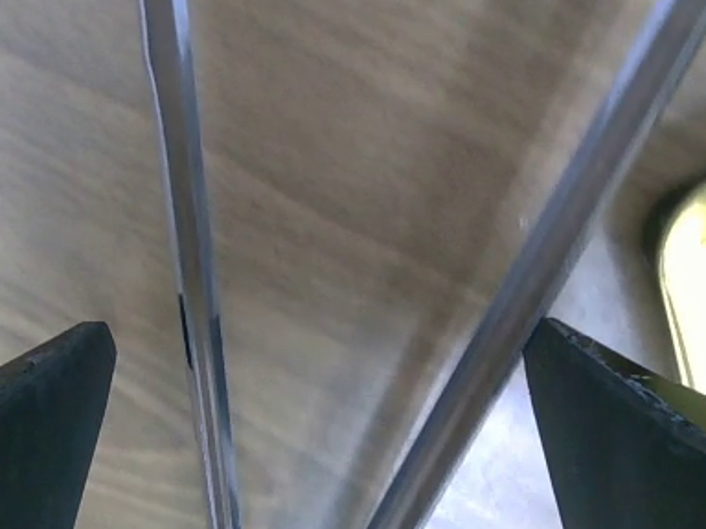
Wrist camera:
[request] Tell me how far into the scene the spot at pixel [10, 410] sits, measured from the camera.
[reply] Somewhere near 0.10 metres.
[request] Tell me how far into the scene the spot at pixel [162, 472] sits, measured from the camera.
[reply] Somewhere near 0.17 metres.
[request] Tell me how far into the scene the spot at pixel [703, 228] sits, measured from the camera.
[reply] Somewhere near 0.15 metres.
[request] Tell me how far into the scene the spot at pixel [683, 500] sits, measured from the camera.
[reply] Somewhere near 0.09 metres.
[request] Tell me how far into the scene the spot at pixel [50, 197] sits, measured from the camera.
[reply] Somewhere near 0.14 metres.
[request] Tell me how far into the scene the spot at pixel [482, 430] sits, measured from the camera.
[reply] Somewhere near 0.16 metres.
